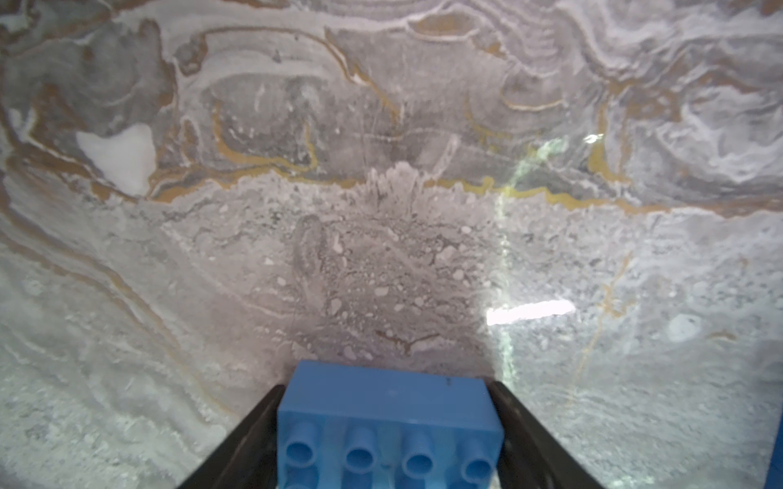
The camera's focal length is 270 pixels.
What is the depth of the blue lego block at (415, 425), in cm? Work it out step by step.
Real size ≈ 6.2 cm
Edge pixels: (278, 425), (500, 425)
Size in the image = 500 - 278 = 222 px
Distance = focal length × real size / size in the image = 270 × 6.2 / 222 = 7.5 cm
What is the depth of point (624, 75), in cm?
7.0
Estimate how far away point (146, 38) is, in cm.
6.9
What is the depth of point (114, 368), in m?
0.10
